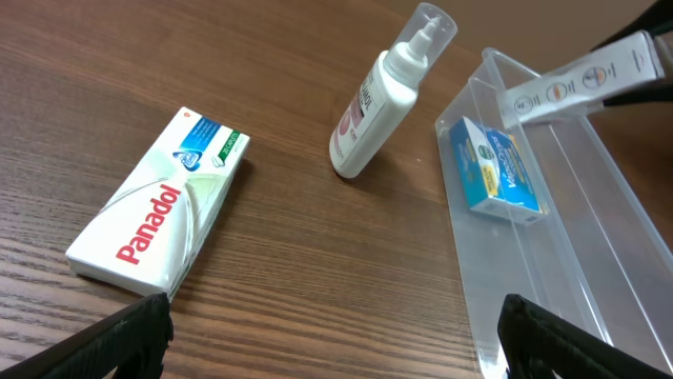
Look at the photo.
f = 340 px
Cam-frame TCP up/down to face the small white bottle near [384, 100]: Up
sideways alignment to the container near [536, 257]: 0.136 m to the right
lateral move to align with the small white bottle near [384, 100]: 0.032 m to the right
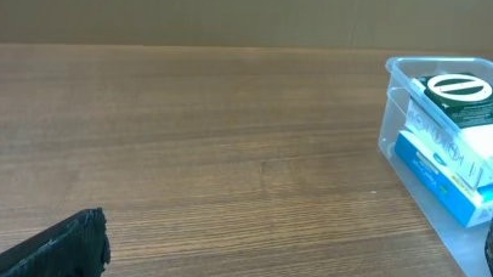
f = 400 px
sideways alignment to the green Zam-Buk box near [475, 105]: 0.152 m to the right
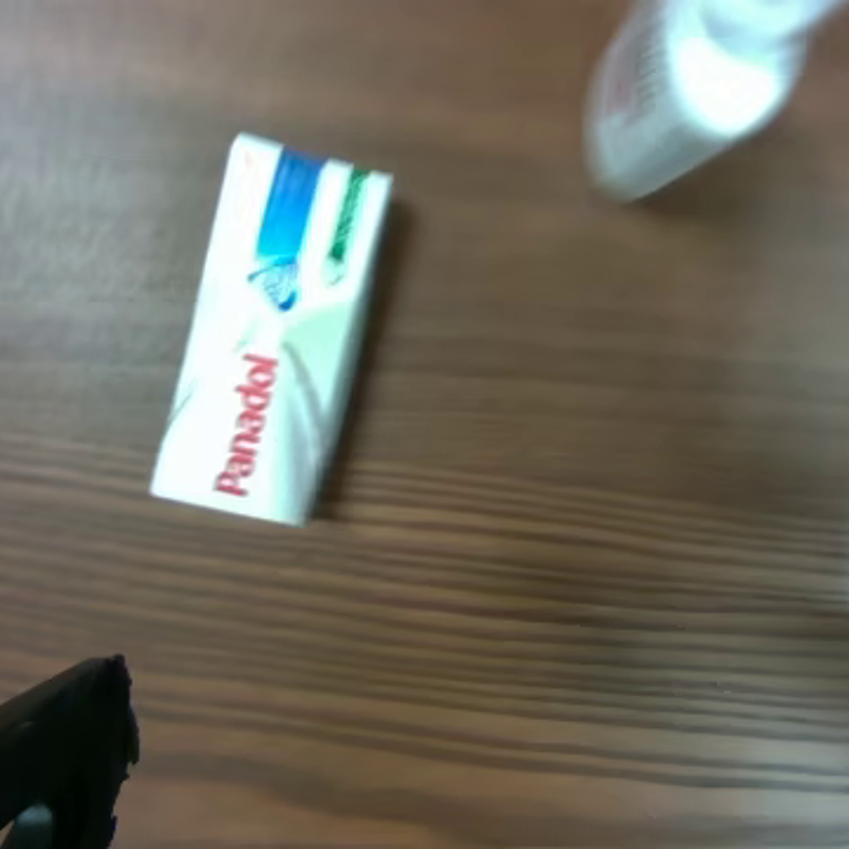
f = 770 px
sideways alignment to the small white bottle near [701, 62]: 0.049 m to the right
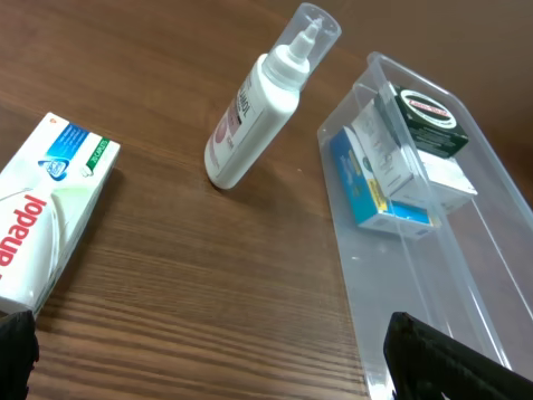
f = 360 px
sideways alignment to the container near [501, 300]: 0.234 m to the right
